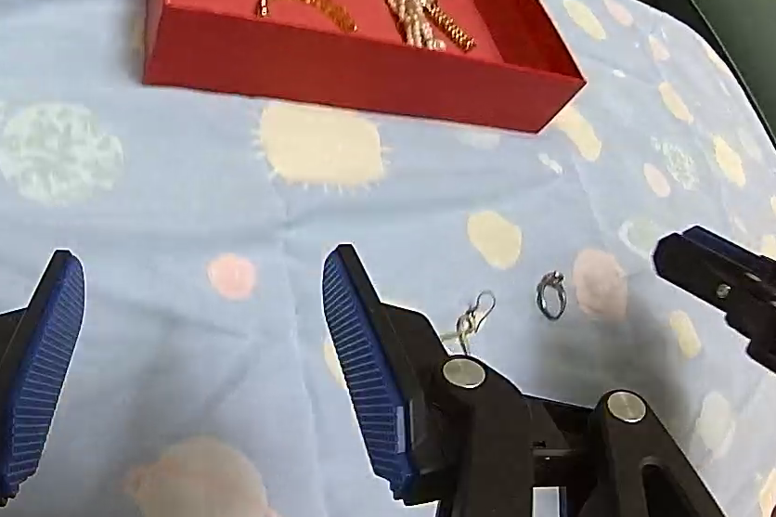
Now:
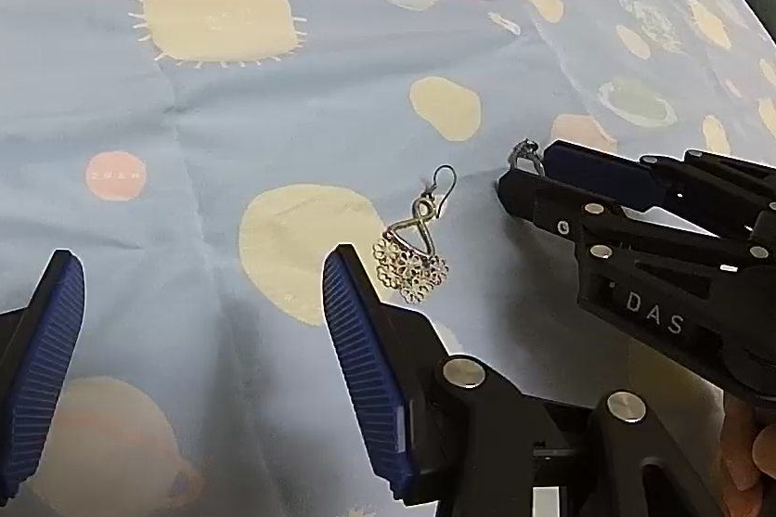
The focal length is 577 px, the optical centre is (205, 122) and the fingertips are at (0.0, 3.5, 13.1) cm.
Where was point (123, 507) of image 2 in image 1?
out of view
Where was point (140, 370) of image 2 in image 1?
[239, 435]
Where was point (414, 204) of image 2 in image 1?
[458, 320]
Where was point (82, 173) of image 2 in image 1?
[204, 271]
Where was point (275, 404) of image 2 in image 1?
[340, 469]
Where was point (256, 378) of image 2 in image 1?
[328, 448]
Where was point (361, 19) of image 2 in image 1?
[436, 154]
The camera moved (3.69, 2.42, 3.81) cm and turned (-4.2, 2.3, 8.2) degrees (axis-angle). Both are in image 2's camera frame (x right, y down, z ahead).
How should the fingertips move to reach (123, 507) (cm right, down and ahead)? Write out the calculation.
Same point in image 1: out of view, so can't triangulate
Estimated depth ≈ 12.3 cm
Right of the camera ≈ -2.1 cm
Down from the camera ≈ 9.9 cm
Offset = (right, down, depth) − fingertips = (-2.1, 9.9, 12.3) − (0.0, 3.5, 13.1) = (-2.1, 6.4, -0.8) cm
Would closing now pinch that exact spot? no
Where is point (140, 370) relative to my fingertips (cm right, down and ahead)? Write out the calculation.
Same point in image 1: (239, 435)
Lens distortion: too large to triangulate
Estimated depth ≈ 14.6 cm
Right of the camera ≈ -1.8 cm
Down from the camera ≈ 6.8 cm
Offset = (right, down, depth) − fingertips = (-1.8, 6.8, 14.6) − (0.0, 3.5, 13.1) = (-1.8, 3.3, 1.5) cm
Would closing now pinch that exact spot? no
